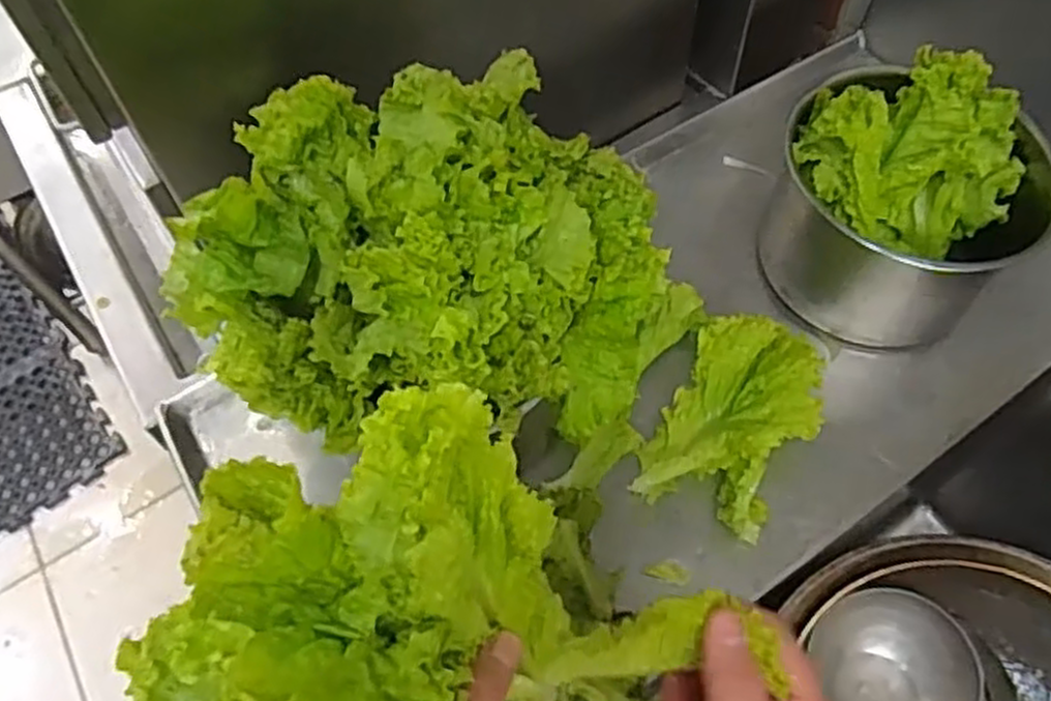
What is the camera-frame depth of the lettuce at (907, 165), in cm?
55.8
